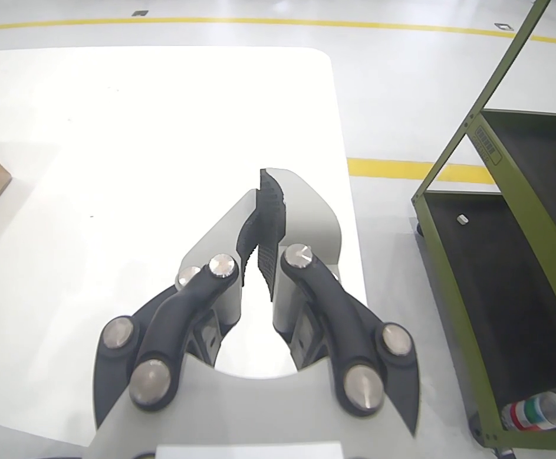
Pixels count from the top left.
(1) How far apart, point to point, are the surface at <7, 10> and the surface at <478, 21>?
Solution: About 413.6 cm apart.
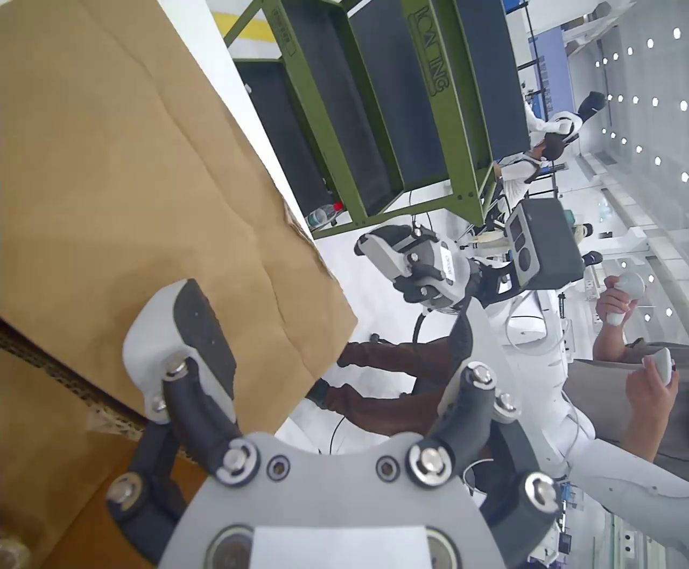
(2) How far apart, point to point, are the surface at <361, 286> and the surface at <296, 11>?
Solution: About 126.6 cm apart.
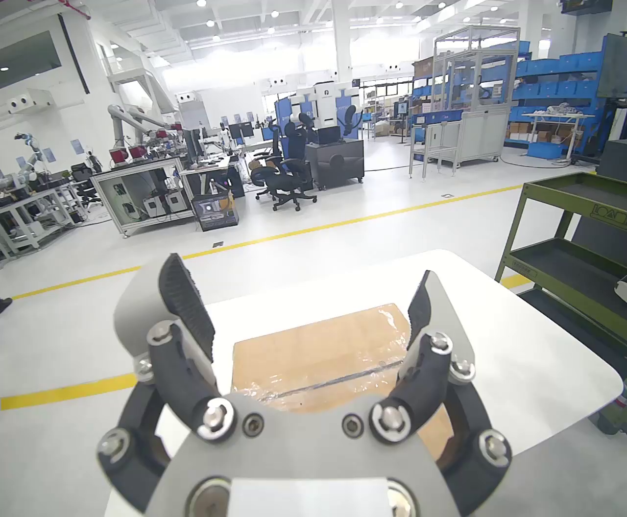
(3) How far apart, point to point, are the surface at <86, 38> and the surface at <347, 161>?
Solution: About 345.2 cm apart.
